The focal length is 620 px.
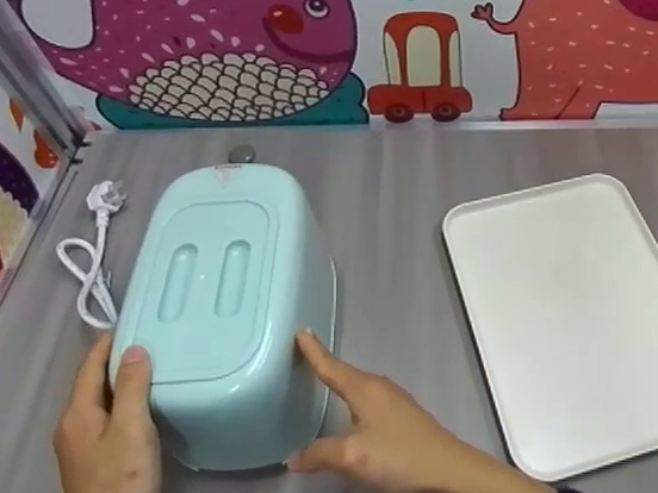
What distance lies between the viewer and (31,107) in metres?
0.870

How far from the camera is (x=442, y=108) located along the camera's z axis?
0.801 m

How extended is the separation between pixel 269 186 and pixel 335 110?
31.1 cm

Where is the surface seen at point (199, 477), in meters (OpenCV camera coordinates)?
(-0.106, 0.197, 0.603)

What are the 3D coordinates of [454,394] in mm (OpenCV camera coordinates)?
(118, 140, 593)

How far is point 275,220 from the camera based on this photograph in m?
0.540

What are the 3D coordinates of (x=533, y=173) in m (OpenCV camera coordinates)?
(0.245, -0.087, 0.719)

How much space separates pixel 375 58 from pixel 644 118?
0.365 metres

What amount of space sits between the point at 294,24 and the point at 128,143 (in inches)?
10.99

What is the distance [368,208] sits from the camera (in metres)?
0.734

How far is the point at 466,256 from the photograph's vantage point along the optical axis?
2.160 feet

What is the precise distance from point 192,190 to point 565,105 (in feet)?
1.578

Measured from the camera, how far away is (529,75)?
2.407 ft

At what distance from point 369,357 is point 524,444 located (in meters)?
0.172

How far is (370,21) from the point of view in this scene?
0.708 metres

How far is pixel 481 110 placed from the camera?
796 mm

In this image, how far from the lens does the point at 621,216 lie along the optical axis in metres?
0.643
